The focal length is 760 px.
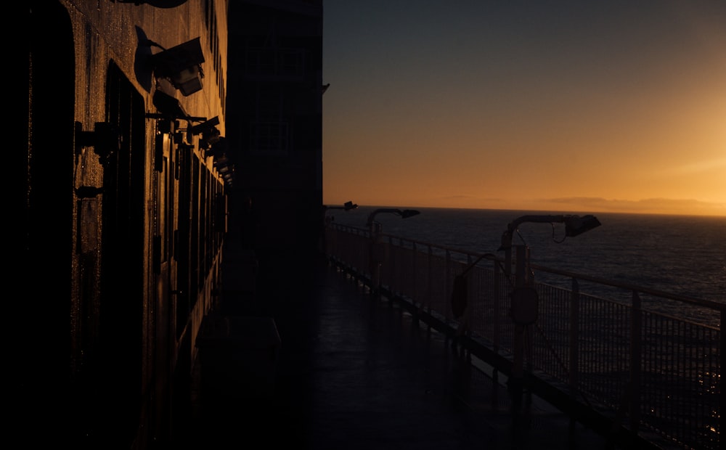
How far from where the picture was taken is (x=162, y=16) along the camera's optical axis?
522cm

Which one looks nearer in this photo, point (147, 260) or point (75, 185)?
point (75, 185)

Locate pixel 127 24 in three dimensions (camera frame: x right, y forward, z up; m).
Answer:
(-1.13, 3.66, 0.96)

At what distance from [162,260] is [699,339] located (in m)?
4.01

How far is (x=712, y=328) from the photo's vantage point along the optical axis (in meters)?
5.61

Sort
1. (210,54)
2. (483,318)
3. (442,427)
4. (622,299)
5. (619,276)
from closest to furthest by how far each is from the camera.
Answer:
(442,427) → (483,318) → (210,54) → (622,299) → (619,276)

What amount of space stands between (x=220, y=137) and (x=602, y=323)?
5769 mm

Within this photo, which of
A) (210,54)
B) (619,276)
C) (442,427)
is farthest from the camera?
(619,276)

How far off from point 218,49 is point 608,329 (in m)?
14.0

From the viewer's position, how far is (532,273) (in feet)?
28.1

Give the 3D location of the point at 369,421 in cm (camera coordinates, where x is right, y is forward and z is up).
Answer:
(6, 703, -181)

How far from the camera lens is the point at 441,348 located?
10750mm

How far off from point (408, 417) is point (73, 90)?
5.36 meters

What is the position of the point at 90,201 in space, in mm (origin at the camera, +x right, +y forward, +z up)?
(-1030, 2887, 89)

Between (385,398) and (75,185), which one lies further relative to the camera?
(385,398)

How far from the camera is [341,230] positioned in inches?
955

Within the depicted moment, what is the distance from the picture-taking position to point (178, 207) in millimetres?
7438

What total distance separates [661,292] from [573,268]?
74.7 meters

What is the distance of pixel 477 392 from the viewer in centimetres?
821

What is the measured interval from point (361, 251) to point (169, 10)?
14844 millimetres

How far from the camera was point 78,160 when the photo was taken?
262cm

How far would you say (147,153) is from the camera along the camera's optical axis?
4676mm

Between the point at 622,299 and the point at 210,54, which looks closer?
the point at 210,54
